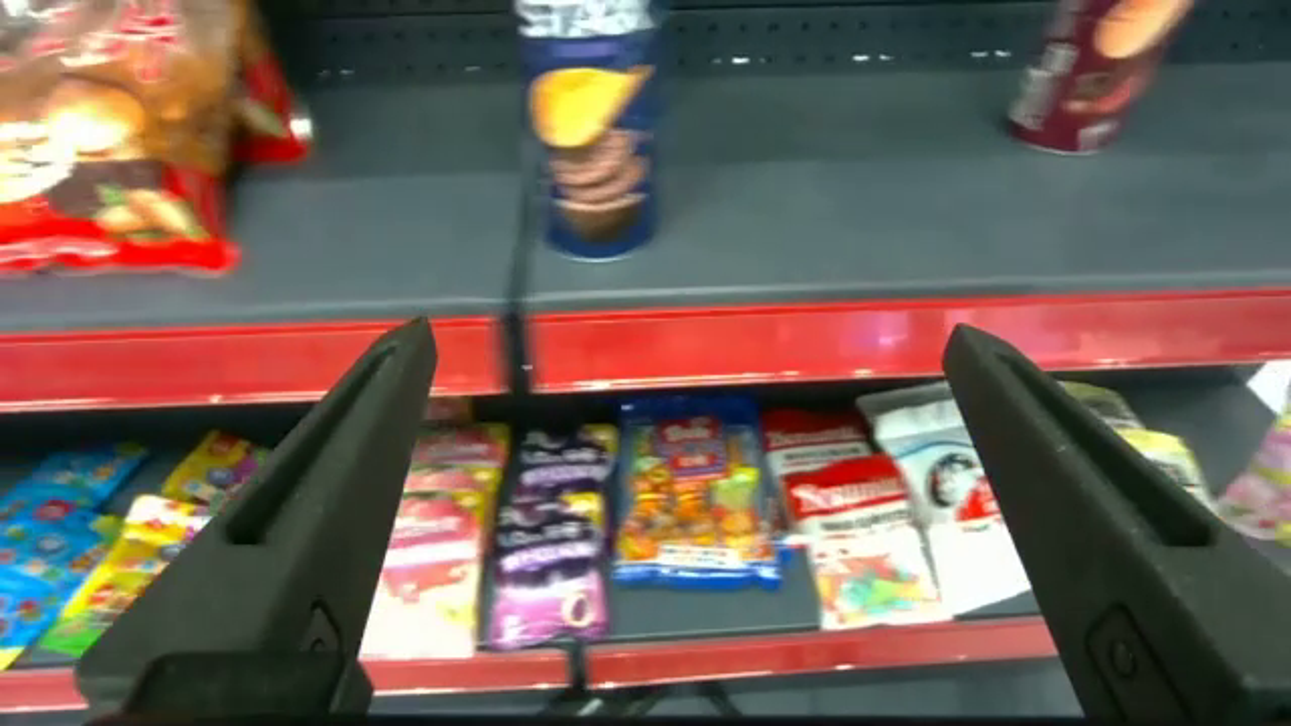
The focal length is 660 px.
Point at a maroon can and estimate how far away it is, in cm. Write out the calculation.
Pixel: (1086, 79)
Endpoints: (1045, 39), (1144, 89)
Size in pixels = sqrt((1144 - 1045)**2 + (89 - 39)**2) = 111 px
Actual size ~ 6.9 cm
Depth = focal length * actual size / size in pixels = 660 * 6.9 / 111 = 41.0 cm
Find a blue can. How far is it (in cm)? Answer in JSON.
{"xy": [590, 51], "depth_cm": 28.4}
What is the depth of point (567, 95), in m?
0.30
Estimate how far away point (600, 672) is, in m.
0.64
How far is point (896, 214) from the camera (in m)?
0.39
